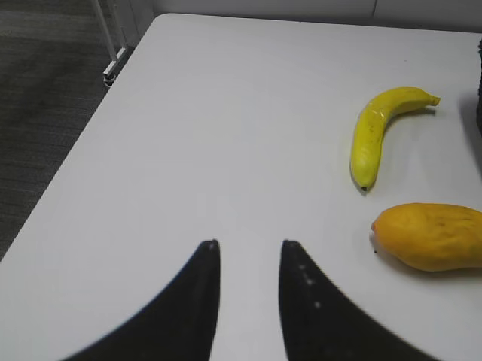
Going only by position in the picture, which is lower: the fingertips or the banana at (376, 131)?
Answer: In the picture, the fingertips appear lower than the banana at (376, 131).
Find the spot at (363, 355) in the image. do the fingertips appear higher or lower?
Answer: The fingertips are higher in the image.
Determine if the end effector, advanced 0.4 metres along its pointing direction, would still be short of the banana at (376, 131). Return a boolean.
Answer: False
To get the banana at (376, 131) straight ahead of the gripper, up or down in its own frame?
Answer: Move down.
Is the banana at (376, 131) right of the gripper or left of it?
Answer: The answer is right.
